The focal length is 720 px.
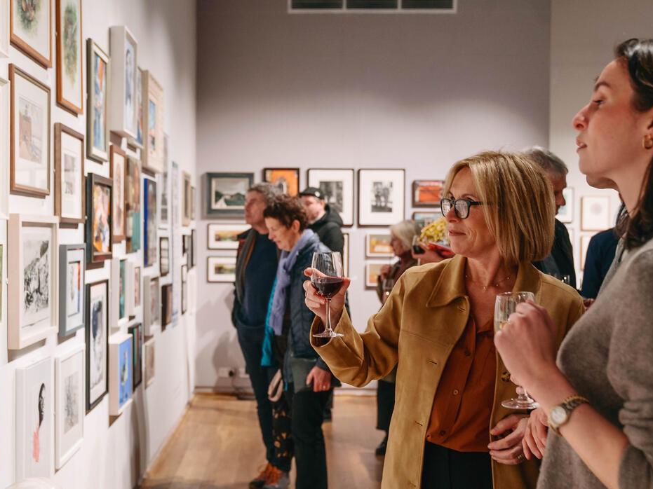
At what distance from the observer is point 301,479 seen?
3.72 metres

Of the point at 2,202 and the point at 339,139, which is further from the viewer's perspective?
the point at 339,139

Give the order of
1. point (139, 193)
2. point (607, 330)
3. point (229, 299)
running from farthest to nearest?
point (229, 299), point (139, 193), point (607, 330)

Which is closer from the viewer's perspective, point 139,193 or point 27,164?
point 27,164

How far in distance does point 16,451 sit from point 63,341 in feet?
1.96

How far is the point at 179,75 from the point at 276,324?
3.13m

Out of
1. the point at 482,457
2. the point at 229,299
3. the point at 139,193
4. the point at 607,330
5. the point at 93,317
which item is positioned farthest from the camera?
the point at 229,299

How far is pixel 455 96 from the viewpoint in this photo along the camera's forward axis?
25.6 ft

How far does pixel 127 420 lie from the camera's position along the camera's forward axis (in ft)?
12.9

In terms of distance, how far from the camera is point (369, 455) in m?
5.37

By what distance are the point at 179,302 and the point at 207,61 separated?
287 centimetres

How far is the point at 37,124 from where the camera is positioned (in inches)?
92.1

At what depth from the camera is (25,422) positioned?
7.28ft

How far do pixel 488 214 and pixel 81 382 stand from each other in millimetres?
1862

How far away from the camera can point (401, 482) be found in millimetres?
1918

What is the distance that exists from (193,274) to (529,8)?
14.9 ft

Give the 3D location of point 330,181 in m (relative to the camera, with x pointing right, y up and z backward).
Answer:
(0.03, 0.68, -7.68)

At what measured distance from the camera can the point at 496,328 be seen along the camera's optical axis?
1.50 meters

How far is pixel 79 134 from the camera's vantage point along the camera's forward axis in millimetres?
2840

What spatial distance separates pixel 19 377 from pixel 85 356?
2.83ft

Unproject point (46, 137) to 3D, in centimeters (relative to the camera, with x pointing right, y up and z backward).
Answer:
(-97, 37, -242)

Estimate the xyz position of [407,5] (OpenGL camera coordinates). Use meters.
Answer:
(0.86, 2.56, -7.78)

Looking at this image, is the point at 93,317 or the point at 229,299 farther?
the point at 229,299
